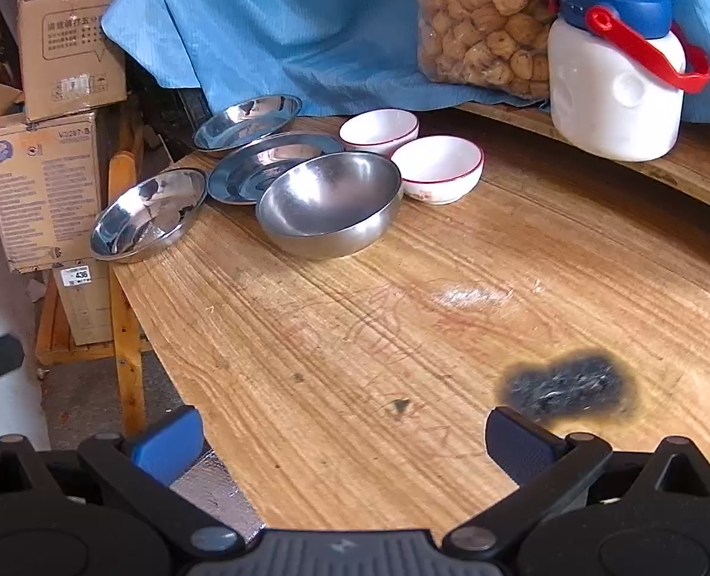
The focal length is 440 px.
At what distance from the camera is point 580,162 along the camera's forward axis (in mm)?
417

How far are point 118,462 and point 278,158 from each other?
0.493 m

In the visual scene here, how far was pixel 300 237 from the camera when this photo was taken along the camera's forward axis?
342mm

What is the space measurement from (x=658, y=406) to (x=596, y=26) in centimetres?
24.9

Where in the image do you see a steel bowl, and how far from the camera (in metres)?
(329,204), 0.407 metres

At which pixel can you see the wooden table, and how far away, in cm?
(397, 317), 32.8 cm

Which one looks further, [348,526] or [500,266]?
[500,266]

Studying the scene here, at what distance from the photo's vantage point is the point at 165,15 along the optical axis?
1.665ft

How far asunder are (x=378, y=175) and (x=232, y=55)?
387mm

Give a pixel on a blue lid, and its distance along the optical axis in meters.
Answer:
(627, 10), 0.211 meters

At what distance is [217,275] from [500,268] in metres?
0.258

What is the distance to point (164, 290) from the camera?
416 mm

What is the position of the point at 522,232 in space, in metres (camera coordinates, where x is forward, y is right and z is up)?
(0.362, 0.145, 0.049)

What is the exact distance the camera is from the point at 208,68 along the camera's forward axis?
0.586m

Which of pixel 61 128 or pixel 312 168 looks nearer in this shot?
pixel 312 168

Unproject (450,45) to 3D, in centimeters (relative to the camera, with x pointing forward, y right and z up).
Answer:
(38.5, 9.6, 24.1)

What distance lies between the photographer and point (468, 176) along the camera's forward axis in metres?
0.379

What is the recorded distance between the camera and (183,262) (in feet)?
1.446

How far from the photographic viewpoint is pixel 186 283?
41.5 centimetres

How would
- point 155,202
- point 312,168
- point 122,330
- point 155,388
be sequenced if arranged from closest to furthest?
point 312,168 < point 155,202 < point 122,330 < point 155,388
